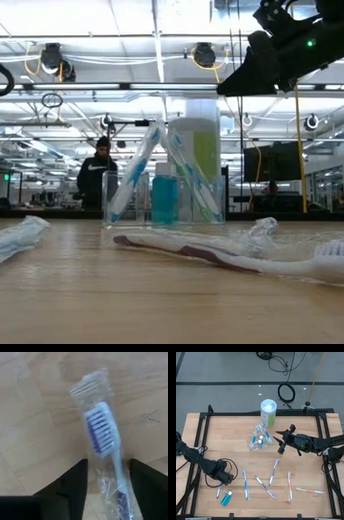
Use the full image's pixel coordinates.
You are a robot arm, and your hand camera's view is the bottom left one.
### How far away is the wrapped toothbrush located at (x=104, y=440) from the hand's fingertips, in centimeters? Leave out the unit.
2.6

